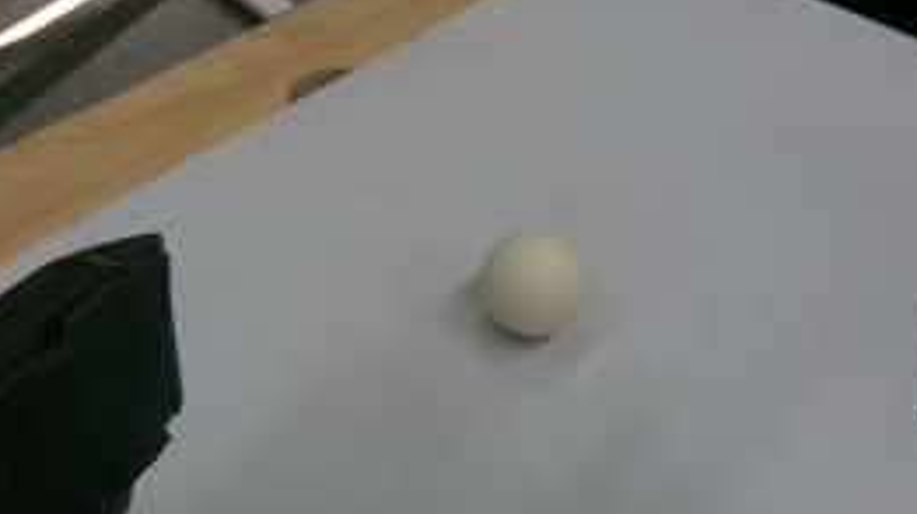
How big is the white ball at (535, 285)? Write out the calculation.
Physical span ≈ 3.9 cm
Endpoints: (535, 229), (535, 337)
Apparent span = 337 - 229 = 108 px
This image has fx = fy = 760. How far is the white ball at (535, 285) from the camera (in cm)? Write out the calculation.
Distance from the camera = focal length * physical span / apparent span = 760 * 3.9 / 108 = 27.4 cm
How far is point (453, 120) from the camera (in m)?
0.38
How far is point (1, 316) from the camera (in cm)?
6.9
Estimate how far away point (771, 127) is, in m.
0.38
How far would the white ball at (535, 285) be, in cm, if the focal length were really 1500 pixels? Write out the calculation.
Distance from the camera = focal length * physical span / apparent span = 1500 * 3.9 / 108 = 54.2 cm
